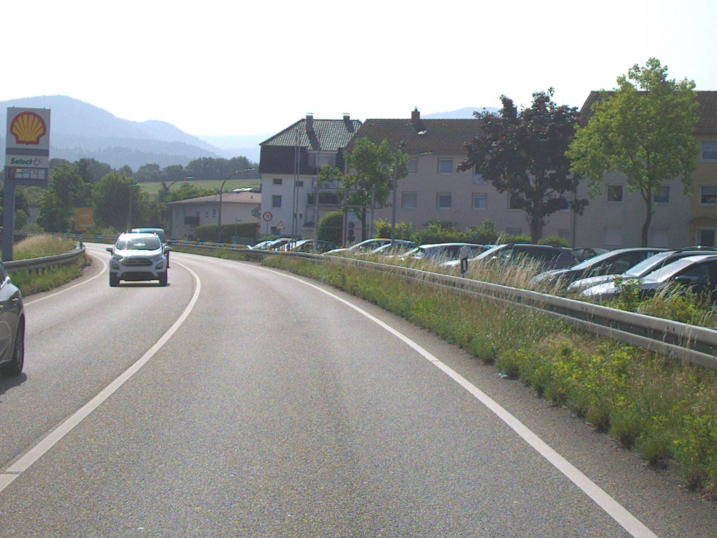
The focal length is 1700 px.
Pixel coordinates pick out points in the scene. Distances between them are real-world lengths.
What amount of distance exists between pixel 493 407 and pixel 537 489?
504 centimetres

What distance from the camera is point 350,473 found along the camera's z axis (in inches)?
443

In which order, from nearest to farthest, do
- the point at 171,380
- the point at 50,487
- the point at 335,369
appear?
the point at 50,487, the point at 171,380, the point at 335,369

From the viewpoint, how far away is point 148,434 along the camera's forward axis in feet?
44.0

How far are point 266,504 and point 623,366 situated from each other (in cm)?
649

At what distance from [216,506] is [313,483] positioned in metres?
1.06

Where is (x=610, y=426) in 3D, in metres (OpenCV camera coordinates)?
(1.94, 1.21, 13.11)

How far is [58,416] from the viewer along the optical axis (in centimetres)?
1482

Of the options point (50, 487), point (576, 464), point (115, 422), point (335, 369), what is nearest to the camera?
point (50, 487)

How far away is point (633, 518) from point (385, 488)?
1795mm

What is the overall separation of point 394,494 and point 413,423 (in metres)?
3.95

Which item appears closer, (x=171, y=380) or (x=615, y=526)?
(x=615, y=526)

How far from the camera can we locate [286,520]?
30.9 feet

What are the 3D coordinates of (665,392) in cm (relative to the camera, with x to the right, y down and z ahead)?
(225, 90, 1249)

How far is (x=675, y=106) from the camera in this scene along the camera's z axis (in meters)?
79.1

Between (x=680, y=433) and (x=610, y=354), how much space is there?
181 inches

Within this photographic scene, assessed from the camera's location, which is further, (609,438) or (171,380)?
(171,380)

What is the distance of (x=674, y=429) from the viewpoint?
38.2 ft

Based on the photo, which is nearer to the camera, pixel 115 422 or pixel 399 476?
pixel 399 476

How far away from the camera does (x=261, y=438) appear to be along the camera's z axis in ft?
43.1

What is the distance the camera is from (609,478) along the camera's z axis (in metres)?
11.0

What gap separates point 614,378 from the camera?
586 inches

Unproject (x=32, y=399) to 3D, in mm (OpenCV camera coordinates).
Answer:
(-3133, 1241, 16312)
